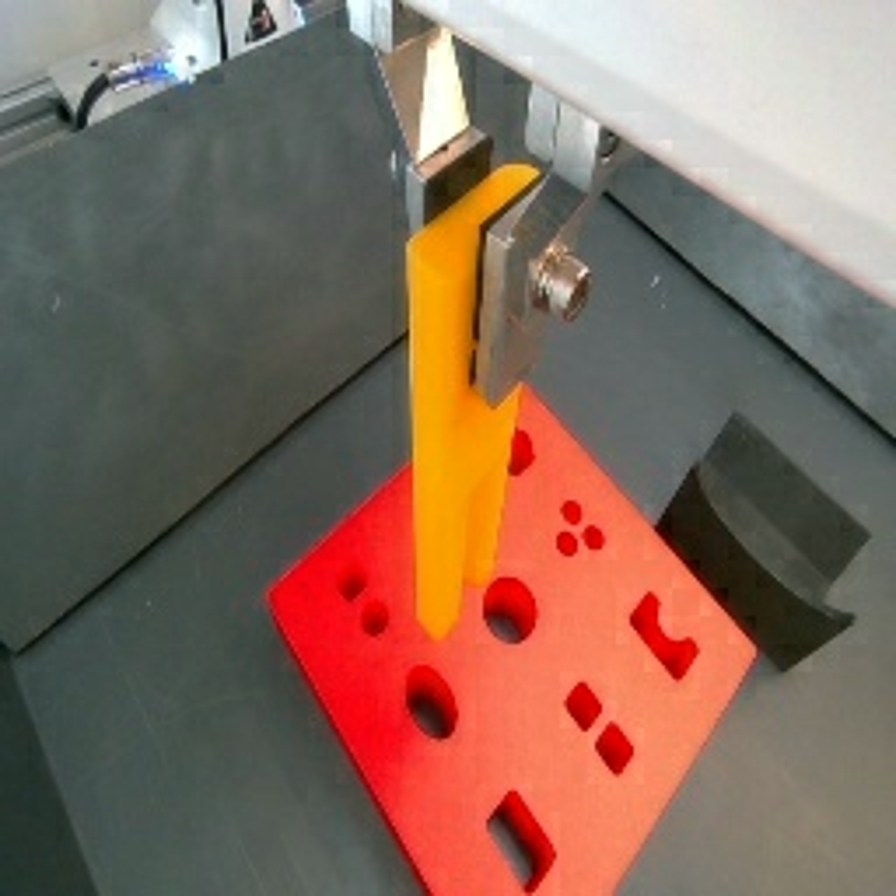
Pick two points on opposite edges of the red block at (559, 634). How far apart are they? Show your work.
Physical size ≈ 22.5 cm
Endpoints: (374, 792), (662, 547)
Size in pixels = √((662 − 374)² + (792 − 547)²) = 378 px
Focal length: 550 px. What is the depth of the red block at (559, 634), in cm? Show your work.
Distance = focal length × physical size ÷ size in pixels = 550 × 22.5 ÷ 378 = 32.7 cm
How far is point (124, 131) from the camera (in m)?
0.37
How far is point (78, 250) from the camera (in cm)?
36.5
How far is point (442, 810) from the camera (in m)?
0.30
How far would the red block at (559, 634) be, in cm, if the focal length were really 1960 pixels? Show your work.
Distance = focal length × physical size ÷ size in pixels = 1960 × 22.5 ÷ 378 = 116.7 cm
